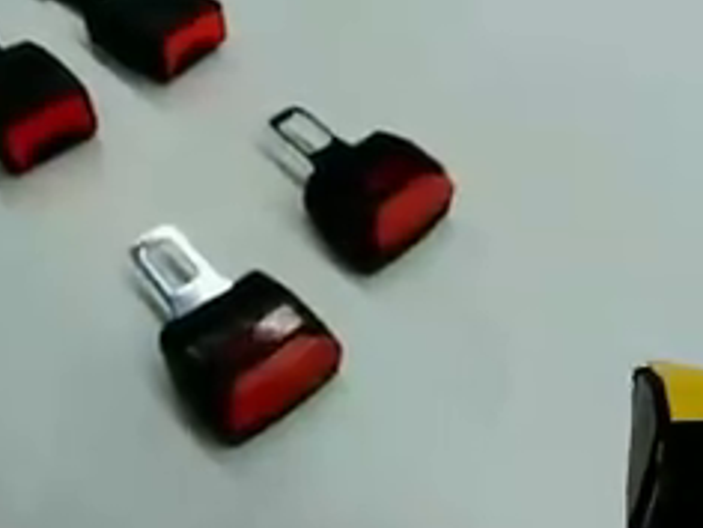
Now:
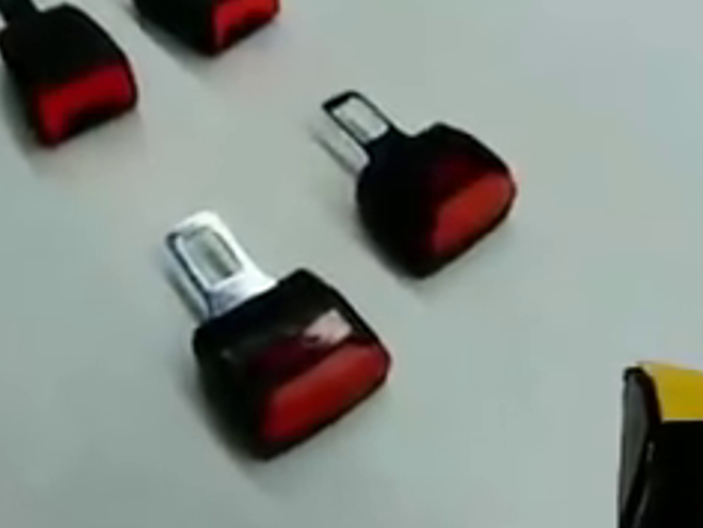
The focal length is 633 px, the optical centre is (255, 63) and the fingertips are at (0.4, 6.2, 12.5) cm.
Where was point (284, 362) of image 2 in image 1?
[243, 355]
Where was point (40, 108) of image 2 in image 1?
[6, 140]
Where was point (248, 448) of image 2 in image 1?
[215, 436]
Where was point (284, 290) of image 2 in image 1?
[240, 291]
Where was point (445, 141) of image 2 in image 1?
[384, 148]
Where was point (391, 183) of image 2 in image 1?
[335, 188]
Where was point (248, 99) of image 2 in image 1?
[200, 121]
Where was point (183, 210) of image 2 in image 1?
[144, 224]
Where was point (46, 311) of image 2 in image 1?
[22, 324]
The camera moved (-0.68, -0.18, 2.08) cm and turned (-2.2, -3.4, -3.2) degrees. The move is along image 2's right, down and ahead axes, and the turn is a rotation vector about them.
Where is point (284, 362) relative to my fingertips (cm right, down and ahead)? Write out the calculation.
In image 1: (243, 355)
Lens distortion: significant, but it mostly cancels in the depth
Corrected for the turn = (243, 355) rotated by (2.2, 3.4, 3.2) degrees = (265, 326)
Shift in y = 326 - 362 = -36 px
Pixels from centre = 326 - 63 = 263 px
Depth = (focal length * move down - pixels from centre * move ahead) / shift = (633 * (-0.18) - 263 * 2.08) / (-36) = (-113.94 - 547.04) / (-36) = -660.98 / (-36) = 18.4 cm
Right of the camera ≈ 0.9 cm
Down from the camera ≈ 9.4 cm
Offset = (right, down, depth) - fingertips = (0.9, 9.4, 18.4) - (0.4, 6.2, 12.5) = (0.5, 3.2, 5.9) cm
Between the fingers? no
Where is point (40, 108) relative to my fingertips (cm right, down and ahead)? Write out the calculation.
In image 1: (6, 140)
Lens distortion: too large to triangulate
Depth ≈ 26.3 cm
Right of the camera ≈ -9.3 cm
Down from the camera ≈ 2.0 cm
Offset = (right, down, depth) - fingertips = (-9.3, 2.0, 26.3) - (0.4, 6.2, 12.5) = (-9.7, -4.2, 13.8) cm
Between the fingers? no
